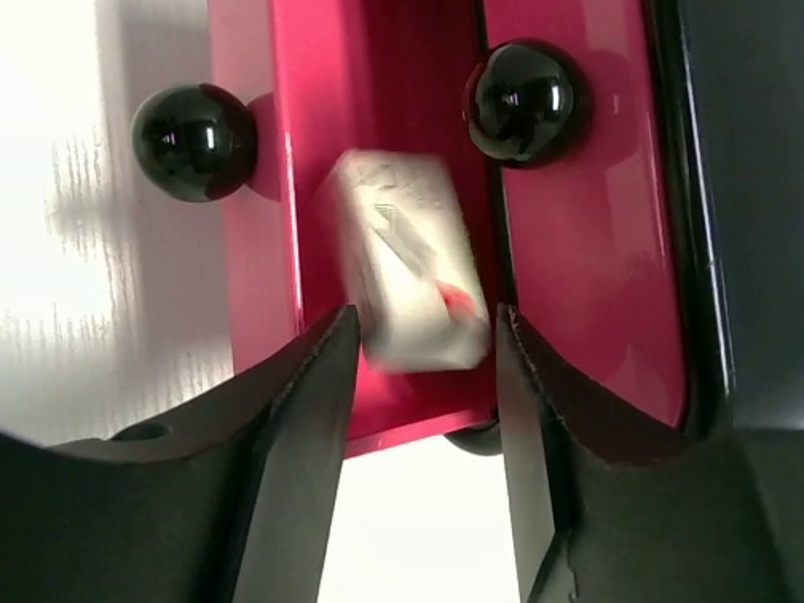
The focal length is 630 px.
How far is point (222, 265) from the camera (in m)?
0.252
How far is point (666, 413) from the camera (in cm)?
13.9
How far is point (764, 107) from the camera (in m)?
0.148
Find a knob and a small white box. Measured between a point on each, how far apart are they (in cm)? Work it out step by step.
Knob: pixel (193, 133), depth ~ 14.9 cm
Small white box: pixel (410, 279), depth ~ 15.4 cm
Gap in the image plane ~ 6.2 cm
Depth gap = 15.4 - 14.9 = 0.5 cm
Distance = sqrt(gap in the image plane**2 + depth gap**2) = sqrt(6.2**2 + 0.5**2) = 6.2 cm
